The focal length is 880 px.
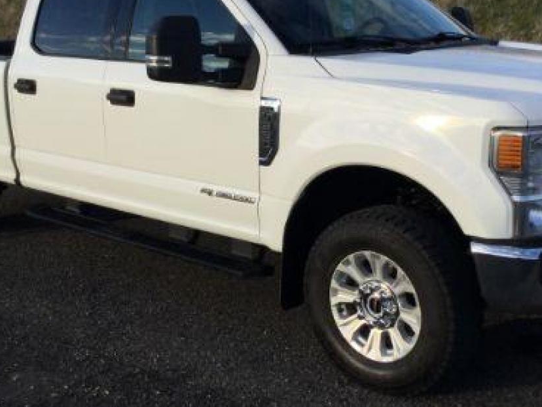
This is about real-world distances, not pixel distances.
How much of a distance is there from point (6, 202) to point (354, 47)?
4401 mm

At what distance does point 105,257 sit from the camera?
628 cm

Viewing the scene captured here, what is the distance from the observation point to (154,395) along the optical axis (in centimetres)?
413

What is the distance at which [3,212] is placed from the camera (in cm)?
758

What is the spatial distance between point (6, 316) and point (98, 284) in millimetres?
698

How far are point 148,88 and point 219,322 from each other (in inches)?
54.1

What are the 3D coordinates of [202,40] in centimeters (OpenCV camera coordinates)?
(-37, -88, 475)

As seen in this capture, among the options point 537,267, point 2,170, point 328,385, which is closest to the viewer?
point 537,267

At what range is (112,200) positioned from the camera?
5.28 meters

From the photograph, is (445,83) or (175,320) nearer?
(445,83)

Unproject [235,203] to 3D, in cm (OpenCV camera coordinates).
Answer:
(-18, 0, 458)

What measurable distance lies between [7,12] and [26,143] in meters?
19.8

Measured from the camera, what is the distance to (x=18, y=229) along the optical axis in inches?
276

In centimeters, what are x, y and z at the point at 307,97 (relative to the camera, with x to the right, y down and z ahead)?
(18, -50, 416)

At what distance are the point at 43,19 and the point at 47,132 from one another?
79 centimetres

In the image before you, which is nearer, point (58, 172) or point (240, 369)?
point (240, 369)

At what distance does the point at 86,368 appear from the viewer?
14.6ft

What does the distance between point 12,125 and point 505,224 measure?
351 cm

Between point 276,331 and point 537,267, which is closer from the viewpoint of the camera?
point 537,267

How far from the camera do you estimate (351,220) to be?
4109 millimetres

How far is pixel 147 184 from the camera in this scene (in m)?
5.01

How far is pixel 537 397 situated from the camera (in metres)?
4.05

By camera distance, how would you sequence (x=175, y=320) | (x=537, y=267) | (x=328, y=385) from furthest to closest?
(x=175, y=320)
(x=328, y=385)
(x=537, y=267)
